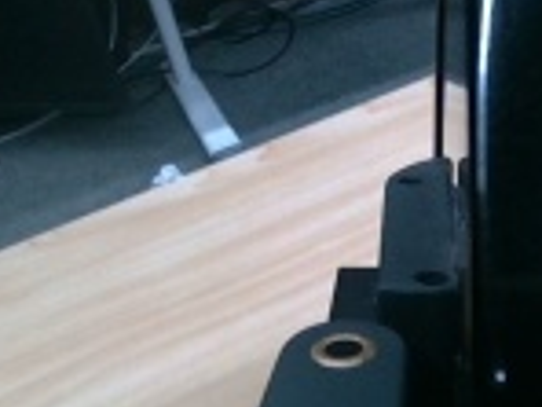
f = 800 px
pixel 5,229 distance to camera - 160 cm
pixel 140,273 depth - 42 cm
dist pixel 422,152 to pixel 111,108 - 130 cm
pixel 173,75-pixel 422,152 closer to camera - pixel 422,152
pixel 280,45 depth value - 196 cm
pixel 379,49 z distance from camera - 184 cm
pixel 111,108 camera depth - 166 cm
